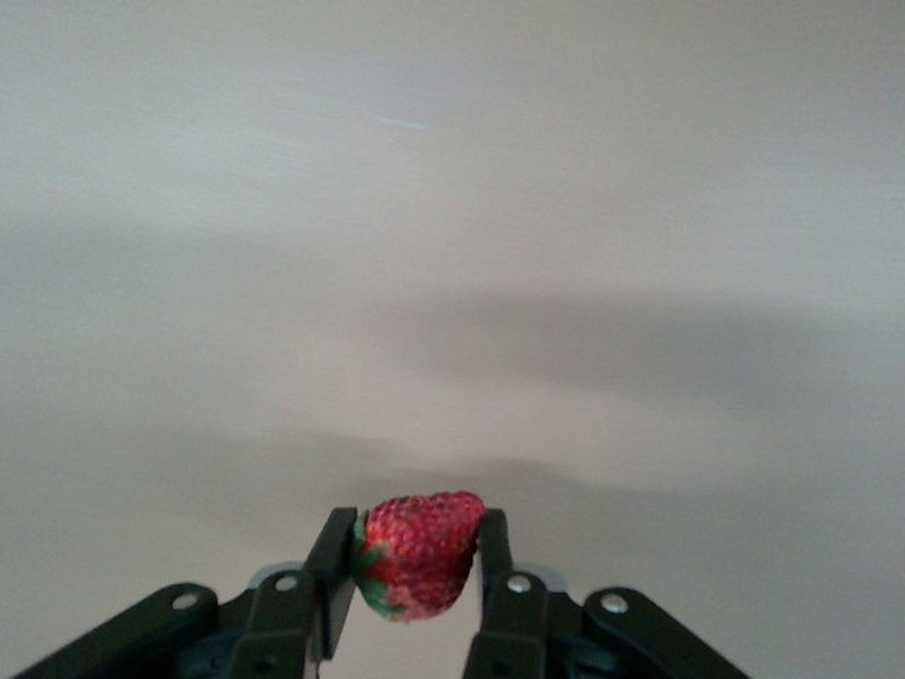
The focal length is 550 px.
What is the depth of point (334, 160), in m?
0.183
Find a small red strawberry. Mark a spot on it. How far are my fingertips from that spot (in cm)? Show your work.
Where the fingertips would meet: at (420, 541), depth ≈ 16.4 cm
Small red strawberry: at (416, 543), depth ≈ 13.8 cm
Ahead = object depth − fingertip depth = 13.8 − 16.4 = -2.6 cm
Right of the fingertips ≈ 0.1 cm
Down from the fingertips ≈ -0.9 cm
Distance = √(ahead² + right² + down²) = √((-2.6)² + 0.1² + (-0.9)²) = 2.8 cm
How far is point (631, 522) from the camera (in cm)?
20.5
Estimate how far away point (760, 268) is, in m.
0.183
